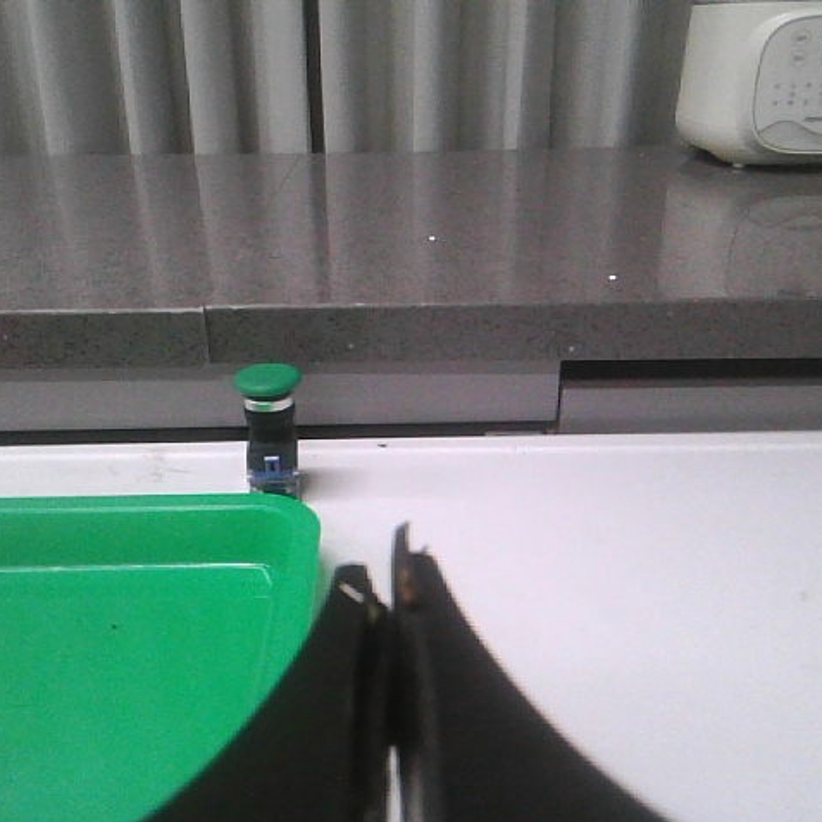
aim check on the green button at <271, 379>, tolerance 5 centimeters No
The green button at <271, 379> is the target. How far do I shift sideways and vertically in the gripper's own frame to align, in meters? 0.062 meters left, 0.088 meters down
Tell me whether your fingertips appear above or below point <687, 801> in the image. Above
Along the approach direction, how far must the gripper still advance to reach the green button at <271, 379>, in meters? 0.346 meters
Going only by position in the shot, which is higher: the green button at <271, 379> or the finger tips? The green button at <271, 379>
